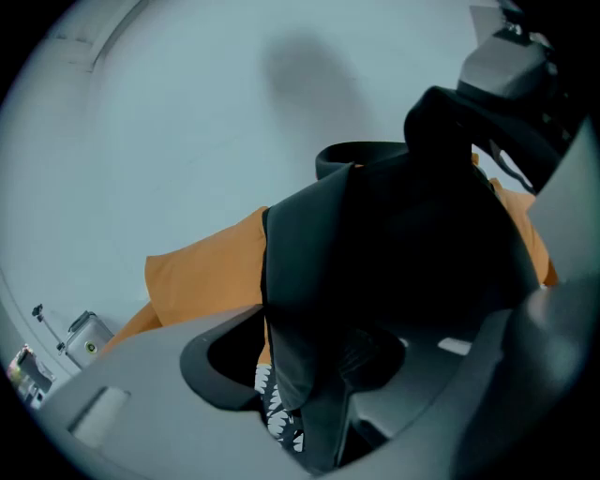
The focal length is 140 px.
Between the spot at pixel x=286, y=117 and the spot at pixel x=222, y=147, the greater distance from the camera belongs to the spot at pixel x=222, y=147.
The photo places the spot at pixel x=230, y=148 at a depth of fourteen inches.
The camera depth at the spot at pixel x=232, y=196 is sixteen inches.
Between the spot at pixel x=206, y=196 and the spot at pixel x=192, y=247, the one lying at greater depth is the spot at pixel x=206, y=196.
